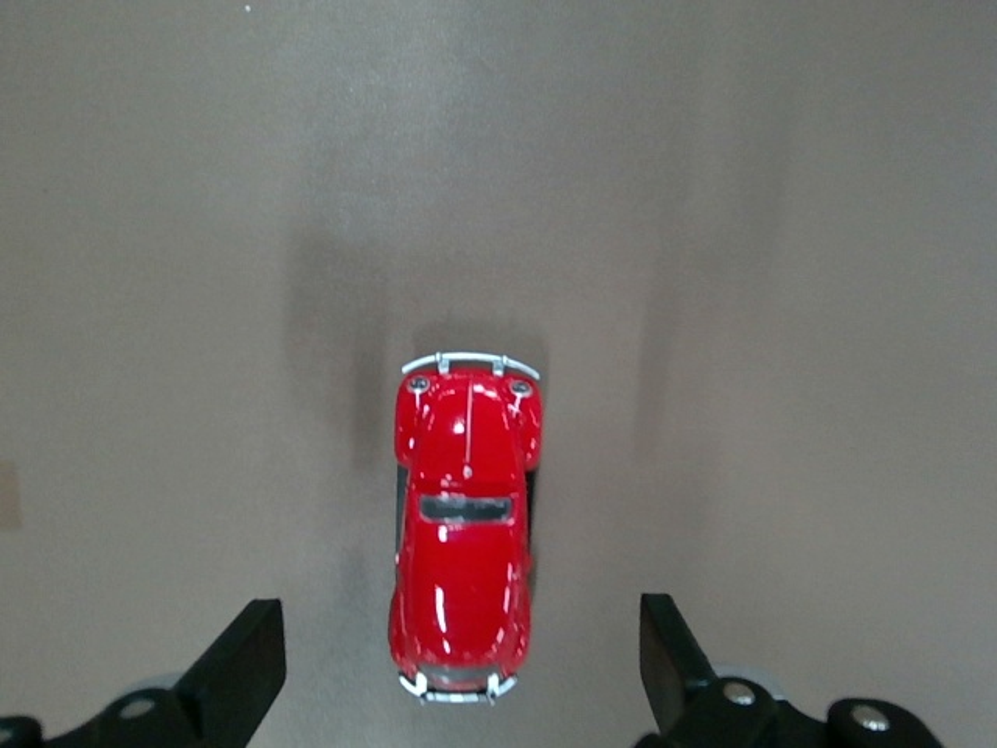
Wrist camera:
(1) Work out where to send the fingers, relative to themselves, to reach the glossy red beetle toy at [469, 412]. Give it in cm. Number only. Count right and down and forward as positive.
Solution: (0.0, -5.1, 2.1)
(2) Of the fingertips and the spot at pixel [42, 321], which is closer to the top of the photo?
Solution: the spot at pixel [42, 321]
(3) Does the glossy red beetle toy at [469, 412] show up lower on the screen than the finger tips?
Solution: no
